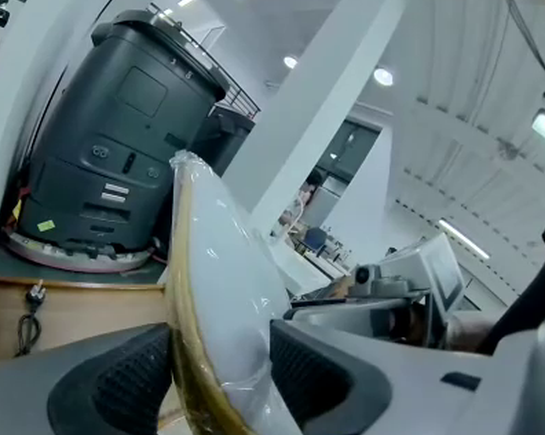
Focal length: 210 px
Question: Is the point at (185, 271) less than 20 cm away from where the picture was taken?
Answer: yes

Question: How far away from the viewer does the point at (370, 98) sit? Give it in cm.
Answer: 485.9 cm, roughly.

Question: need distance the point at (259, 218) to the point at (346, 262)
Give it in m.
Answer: I get 4.867 m.

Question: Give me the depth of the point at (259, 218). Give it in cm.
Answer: The point at (259, 218) sits about 82.6 cm away.

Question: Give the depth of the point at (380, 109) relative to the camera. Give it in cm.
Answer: 505.2 cm or so.

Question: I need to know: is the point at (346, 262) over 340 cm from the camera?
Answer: yes

